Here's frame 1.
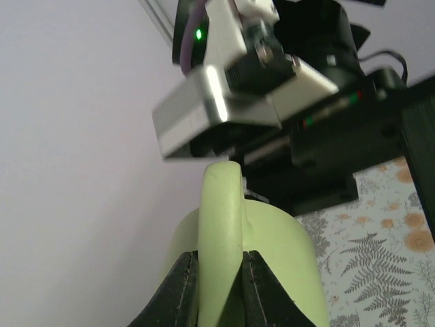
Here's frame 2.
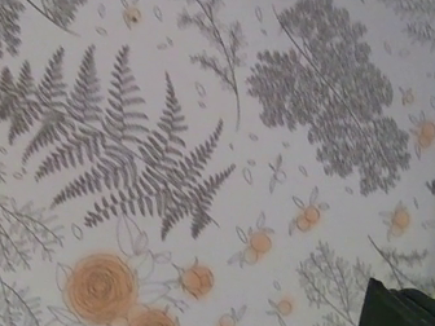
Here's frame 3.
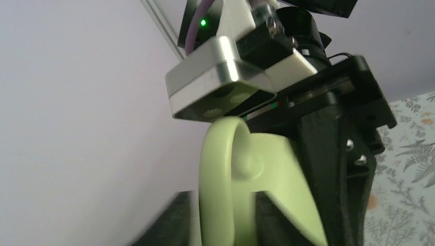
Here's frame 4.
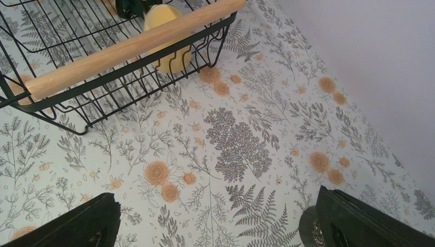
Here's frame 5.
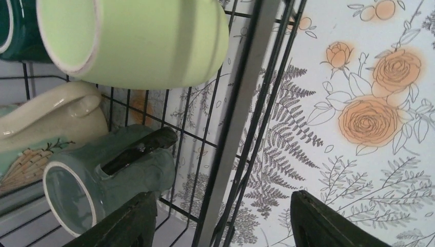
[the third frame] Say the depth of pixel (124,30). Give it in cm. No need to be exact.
57 centimetres
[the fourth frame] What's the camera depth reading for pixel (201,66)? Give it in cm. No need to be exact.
45 centimetres
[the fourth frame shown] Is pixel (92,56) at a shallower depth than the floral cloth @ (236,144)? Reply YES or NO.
YES
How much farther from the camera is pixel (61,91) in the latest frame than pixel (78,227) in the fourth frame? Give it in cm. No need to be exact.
14 centimetres
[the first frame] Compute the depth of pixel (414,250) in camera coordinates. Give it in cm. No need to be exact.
45 centimetres
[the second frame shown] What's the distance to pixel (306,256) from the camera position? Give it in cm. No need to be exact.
36 centimetres
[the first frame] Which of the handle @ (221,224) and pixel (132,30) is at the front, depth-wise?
The handle @ (221,224)
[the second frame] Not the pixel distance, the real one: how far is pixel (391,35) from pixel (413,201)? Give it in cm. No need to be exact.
11 centimetres
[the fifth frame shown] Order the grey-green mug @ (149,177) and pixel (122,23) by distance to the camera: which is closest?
Pixel (122,23)
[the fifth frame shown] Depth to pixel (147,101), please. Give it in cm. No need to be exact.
27 centimetres
